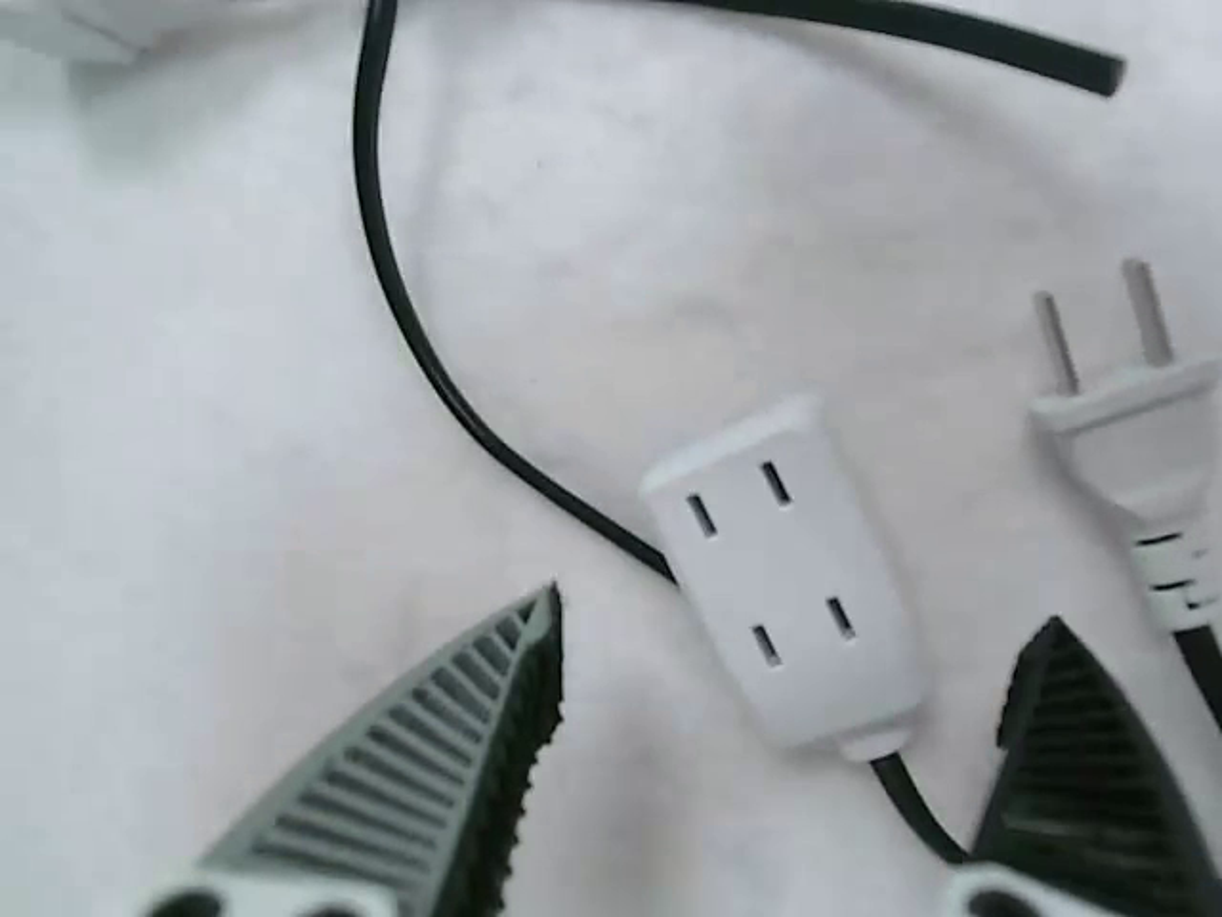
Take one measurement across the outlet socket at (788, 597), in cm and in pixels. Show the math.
Actual size ≈ 2.9 cm
Edge pixels: (709, 631), (883, 558)
Size in pixels = sqrt((883 - 709)^2 + (631 - 558)^2) = 189 px
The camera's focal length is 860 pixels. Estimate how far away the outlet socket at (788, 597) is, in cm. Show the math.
Distance = focal length * actual size / size in pixels = 860 * 2.9 / 189 = 13.2 cm
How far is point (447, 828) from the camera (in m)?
0.085
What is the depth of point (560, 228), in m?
0.147
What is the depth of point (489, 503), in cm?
15.8
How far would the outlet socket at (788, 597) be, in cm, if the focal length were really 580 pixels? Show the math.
Distance = focal length * actual size / size in pixels = 580 * 2.9 / 189 = 8.9 cm
